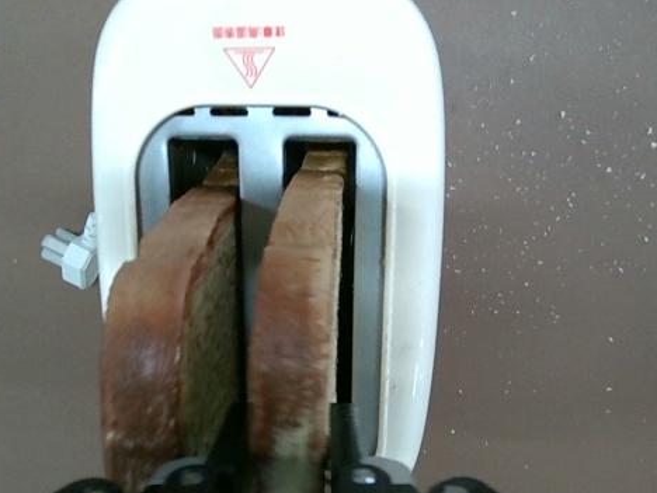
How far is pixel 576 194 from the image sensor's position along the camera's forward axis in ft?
1.12

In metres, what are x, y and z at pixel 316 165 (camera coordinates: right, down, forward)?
(-0.004, -0.029, 0.190)

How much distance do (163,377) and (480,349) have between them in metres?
0.28

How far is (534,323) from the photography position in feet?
1.19

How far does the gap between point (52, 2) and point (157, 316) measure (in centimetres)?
29.1

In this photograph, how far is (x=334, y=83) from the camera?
0.18m

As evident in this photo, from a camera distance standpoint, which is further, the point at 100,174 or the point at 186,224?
the point at 100,174

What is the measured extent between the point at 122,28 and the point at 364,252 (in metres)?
0.11

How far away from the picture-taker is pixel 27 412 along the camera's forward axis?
403 mm

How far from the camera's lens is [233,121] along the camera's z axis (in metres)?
0.19

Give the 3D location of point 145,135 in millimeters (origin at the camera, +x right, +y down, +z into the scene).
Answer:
(-63, -38, 185)

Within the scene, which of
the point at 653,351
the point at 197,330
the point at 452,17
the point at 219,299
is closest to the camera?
the point at 197,330

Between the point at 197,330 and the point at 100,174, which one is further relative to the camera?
the point at 100,174

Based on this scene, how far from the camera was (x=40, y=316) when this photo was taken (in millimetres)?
383

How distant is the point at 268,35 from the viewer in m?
0.17

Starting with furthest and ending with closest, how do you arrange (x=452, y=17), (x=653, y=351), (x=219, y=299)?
(x=653, y=351) → (x=452, y=17) → (x=219, y=299)

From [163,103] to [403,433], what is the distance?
0.15m

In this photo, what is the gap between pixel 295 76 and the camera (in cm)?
17.8

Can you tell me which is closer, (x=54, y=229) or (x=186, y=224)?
(x=186, y=224)

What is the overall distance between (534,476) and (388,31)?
341 millimetres

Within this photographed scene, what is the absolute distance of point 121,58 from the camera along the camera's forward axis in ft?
0.59

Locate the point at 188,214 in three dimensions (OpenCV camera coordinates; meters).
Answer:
(-0.044, -0.010, 0.173)

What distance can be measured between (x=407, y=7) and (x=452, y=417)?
0.29m
